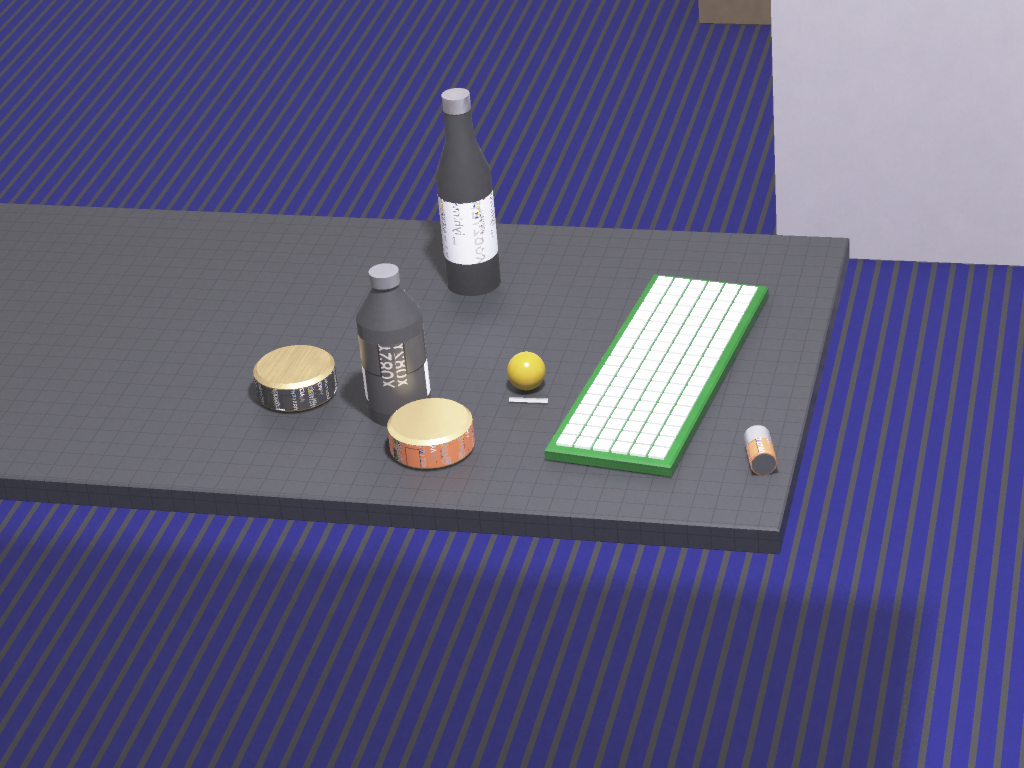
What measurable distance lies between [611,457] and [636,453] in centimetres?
2.5

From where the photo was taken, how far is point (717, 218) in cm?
485.7

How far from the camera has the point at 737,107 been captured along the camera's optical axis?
526.2 centimetres

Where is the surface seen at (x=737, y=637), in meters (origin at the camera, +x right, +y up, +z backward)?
(0.335, -0.376, -3.747)

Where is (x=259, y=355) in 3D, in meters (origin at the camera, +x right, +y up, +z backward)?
(-0.271, 0.031, -2.710)

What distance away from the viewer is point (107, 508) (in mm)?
4170

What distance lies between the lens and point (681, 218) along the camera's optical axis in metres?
4.869

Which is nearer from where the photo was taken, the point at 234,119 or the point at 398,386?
the point at 398,386

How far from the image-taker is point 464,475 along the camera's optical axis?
248.3 centimetres

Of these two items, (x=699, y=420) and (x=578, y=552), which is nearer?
(x=699, y=420)

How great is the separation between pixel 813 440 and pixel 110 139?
6.236ft

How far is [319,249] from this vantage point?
290.3 cm

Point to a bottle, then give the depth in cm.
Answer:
[466,203], 272.3 cm

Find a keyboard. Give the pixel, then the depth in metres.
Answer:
(658, 376), 2.579 metres

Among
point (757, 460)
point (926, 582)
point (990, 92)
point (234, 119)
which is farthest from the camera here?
point (234, 119)

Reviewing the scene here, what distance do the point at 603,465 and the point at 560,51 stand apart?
3202 millimetres

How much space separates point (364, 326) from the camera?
2.516m

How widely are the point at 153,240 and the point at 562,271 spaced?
49.7 centimetres

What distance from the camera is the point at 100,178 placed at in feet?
17.097
